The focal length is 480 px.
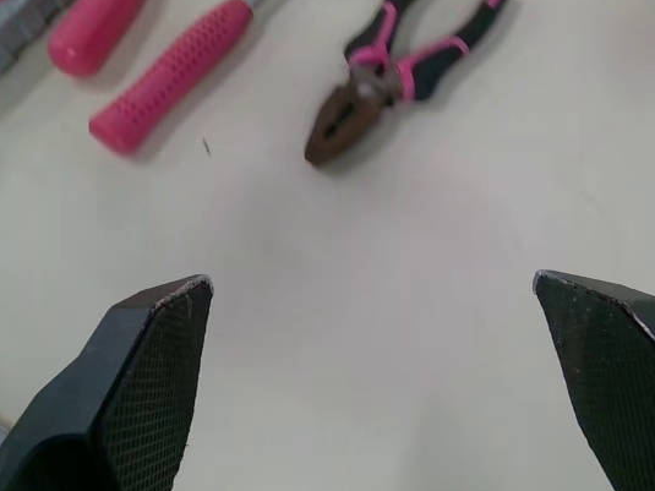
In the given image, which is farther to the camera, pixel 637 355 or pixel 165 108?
pixel 165 108

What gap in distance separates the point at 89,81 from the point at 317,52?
0.369 ft

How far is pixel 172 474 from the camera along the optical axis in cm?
7.6

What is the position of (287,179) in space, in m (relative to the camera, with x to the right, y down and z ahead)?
(-0.018, -0.029, 0.214)

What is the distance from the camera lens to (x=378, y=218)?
8.14 inches

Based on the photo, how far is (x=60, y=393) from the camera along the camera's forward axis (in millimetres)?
60

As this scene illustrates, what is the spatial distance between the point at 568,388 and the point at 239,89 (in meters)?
0.197

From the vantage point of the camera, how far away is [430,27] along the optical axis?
248mm

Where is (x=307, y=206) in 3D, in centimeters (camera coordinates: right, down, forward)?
(-0.8, -1.7, 20.9)

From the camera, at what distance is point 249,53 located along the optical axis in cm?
24.2

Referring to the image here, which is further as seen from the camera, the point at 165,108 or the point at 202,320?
the point at 165,108

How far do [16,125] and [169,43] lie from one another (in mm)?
82

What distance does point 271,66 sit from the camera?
0.238 metres

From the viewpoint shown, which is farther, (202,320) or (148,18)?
(148,18)

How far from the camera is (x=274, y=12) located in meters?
0.252

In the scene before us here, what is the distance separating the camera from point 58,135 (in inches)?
8.75

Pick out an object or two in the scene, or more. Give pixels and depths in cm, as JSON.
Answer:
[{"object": "pliers", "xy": [399, 66], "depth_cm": 22.3}]
